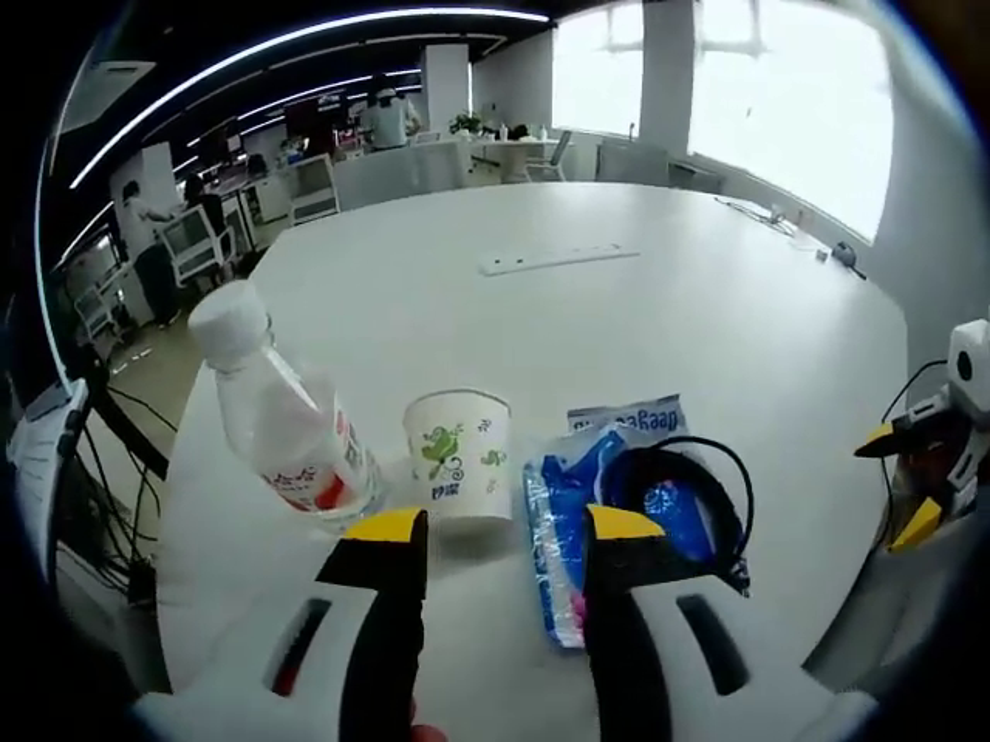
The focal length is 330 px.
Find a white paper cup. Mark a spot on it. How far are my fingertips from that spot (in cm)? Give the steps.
Where the fingertips would meet: at (498, 494), depth ≈ 12.4 cm
White paper cup: at (460, 459), depth ≈ 17.3 cm
Forward = object depth − fingertip depth = 17.3 − 12.4 = 4.9 cm
Right of the fingertips ≈ -2.2 cm
Down from the fingertips ≈ 0.0 cm
Total distance = √(forward² + right² + down²) = √(4.9² + (-2.2)² + 0.0²) = 5.4 cm
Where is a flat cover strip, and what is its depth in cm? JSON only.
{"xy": [557, 258], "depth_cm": 48.9}
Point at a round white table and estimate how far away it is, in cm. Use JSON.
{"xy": [696, 325], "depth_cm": 36.7}
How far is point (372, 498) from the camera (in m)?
0.16
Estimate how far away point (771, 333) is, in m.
0.36
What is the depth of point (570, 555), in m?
0.16
